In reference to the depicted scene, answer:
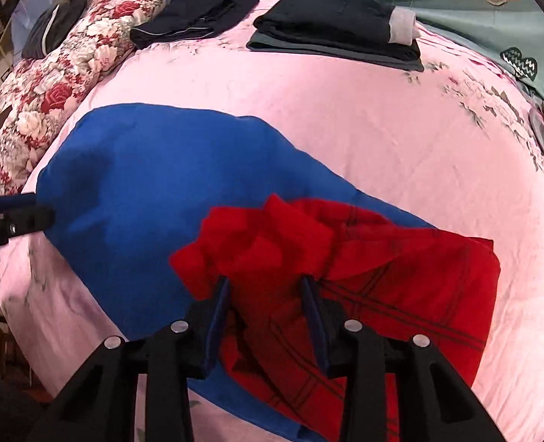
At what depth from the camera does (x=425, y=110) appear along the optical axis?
21.1cm

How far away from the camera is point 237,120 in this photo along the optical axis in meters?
0.181

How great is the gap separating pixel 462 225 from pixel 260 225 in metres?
0.170

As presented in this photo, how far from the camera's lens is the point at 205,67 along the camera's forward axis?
0.278 m

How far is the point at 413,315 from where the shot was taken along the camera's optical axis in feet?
0.354

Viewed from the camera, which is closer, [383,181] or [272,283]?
[272,283]

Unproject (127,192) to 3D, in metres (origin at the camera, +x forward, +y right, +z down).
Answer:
(0.158, -0.113, -0.023)

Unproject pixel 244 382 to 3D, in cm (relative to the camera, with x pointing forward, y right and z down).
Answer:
(10.3, -1.5, 8.7)

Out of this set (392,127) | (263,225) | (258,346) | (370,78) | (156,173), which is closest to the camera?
(258,346)

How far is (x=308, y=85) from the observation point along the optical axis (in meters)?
0.236

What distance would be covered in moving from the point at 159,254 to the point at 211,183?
0.197 ft

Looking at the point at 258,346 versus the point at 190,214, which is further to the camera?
the point at 190,214

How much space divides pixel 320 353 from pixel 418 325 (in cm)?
7.6

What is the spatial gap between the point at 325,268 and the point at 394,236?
0.046 m

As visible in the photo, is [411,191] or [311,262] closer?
[311,262]

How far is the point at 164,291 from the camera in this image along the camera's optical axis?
13.2cm

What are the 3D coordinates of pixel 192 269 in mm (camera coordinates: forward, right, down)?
(128, -46, 28)

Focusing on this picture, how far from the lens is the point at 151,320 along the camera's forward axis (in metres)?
0.124

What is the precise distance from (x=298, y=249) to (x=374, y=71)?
0.913 ft

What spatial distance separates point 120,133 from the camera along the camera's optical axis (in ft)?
0.597

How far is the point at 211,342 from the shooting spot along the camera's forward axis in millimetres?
74

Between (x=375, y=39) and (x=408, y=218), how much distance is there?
25.1 cm

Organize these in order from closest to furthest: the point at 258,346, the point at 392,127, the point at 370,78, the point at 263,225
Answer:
the point at 258,346
the point at 263,225
the point at 392,127
the point at 370,78
